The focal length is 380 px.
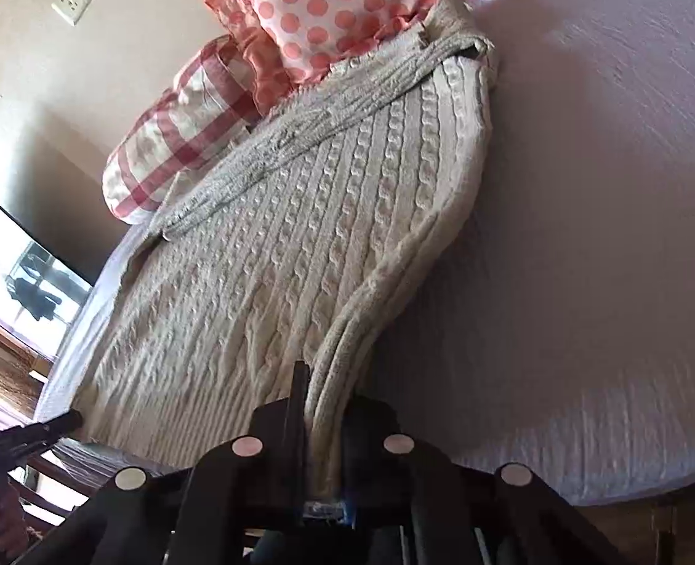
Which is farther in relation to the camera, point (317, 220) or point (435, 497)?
point (317, 220)

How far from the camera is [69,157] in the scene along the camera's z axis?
0.778m

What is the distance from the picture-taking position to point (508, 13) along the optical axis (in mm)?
274

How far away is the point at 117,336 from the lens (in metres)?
0.327

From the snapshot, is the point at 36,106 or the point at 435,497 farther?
the point at 36,106

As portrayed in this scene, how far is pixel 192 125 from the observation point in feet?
1.739

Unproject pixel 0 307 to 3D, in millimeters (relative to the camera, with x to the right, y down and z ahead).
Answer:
(-2767, 217, 2088)

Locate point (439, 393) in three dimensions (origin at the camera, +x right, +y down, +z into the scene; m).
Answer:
(0.031, 0.037, 0.122)

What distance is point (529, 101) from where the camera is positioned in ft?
0.595

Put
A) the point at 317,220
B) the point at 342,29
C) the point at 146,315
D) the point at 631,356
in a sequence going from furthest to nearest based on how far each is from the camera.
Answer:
the point at 342,29
the point at 146,315
the point at 317,220
the point at 631,356

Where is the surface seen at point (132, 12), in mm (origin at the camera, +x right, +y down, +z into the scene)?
(-402, -519, 499)

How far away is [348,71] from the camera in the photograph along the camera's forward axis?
1.324 ft

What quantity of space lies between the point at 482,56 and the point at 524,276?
0.185m

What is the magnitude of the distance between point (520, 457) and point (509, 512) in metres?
0.040

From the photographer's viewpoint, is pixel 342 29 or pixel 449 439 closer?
pixel 449 439

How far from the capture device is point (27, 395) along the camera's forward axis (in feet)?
6.804

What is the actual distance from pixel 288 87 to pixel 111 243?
2.815 ft

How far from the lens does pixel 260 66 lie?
480mm

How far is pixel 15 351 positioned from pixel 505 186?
3.160 m

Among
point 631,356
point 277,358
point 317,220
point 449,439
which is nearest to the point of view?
point 631,356

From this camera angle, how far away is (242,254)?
26.9cm

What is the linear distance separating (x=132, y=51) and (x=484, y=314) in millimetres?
804

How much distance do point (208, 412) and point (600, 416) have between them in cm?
17.6
